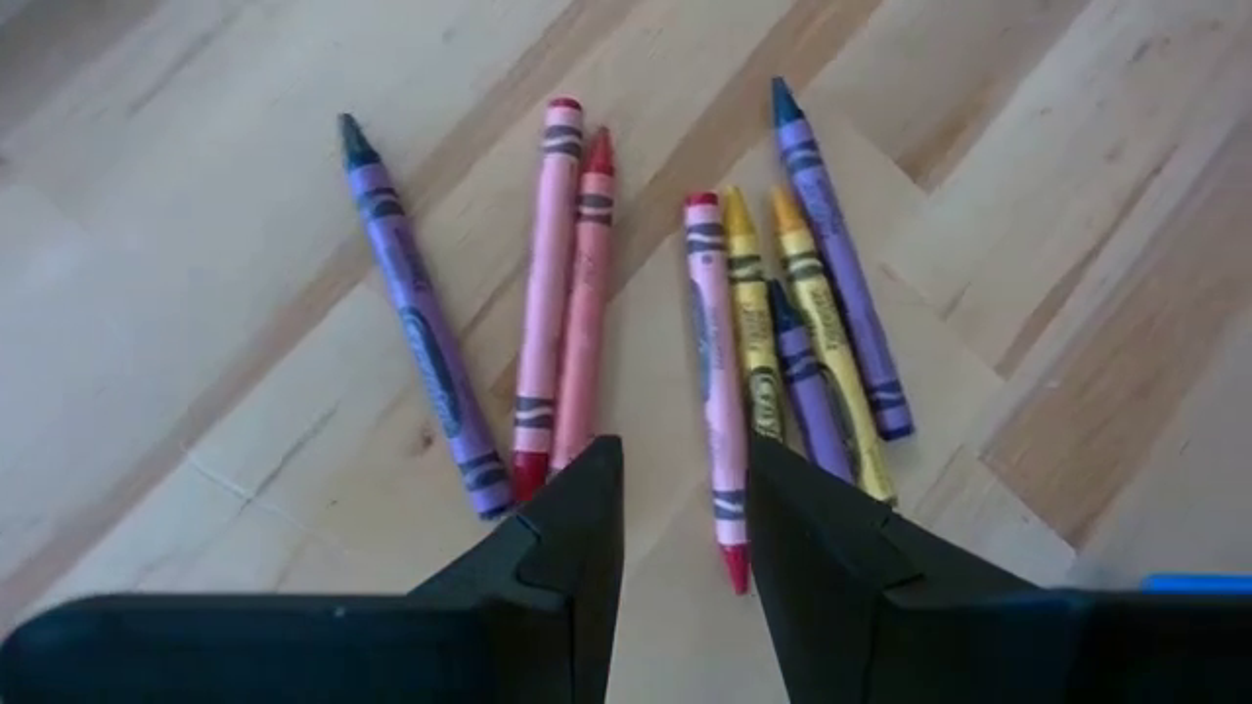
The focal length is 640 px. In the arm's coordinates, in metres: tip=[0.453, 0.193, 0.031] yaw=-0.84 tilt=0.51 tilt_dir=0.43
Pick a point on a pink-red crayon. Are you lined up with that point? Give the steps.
Pink-red crayon: at (562, 124)
Spot straight below the gripper: (648, 462)
Offset right in the image ≈ -0.021 m
Offset up in the image ≈ 0.075 m
Image right, in the arm's axes = (cos(yaw), sin(yaw)) = (cos(-0.84), sin(-0.84)) = (0.667, -0.745)
Image up, in the arm's axes = (-sin(yaw), cos(yaw)) = (0.745, 0.667)
Move = offset right × image right + offset up × image up = -0.021 × (0.667, -0.745) + 0.075 × (0.745, 0.667) = (0.042, 0.066) m
New position = tip + move = (0.453, 0.193) + (0.042, 0.066) = (0.495, 0.259) m
Length of the move = √(0.042² + 0.066²) = 0.078 m
Lined up (within 0.02 m)? 0.078 ≥ 0.02, so no
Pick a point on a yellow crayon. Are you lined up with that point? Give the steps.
Yellow crayon: at (803, 261)
Spot straight below the gripper: (648, 462)
Offset right in the image ≈ 0.036 m
Offset up in the image ≈ 0.047 m
Image right, in the arm's axes = (cos(yaw), sin(yaw)) = (cos(-0.84), sin(-0.84)) = (0.667, -0.745)
Image up, in the arm's axes = (-sin(yaw), cos(yaw)) = (0.745, 0.667)
Move = offset right × image right + offset up × image up = 0.036 × (0.667, -0.745) + 0.047 × (0.745, 0.667) = (0.059, 0.005) m
New position = tip + move = (0.453, 0.193) + (0.059, 0.005) = (0.512, 0.198) m
Length of the move = √(0.059² + 0.005²) = 0.059 m
Lined up (within 0.02 m)? 0.059 ≥ 0.02, so no
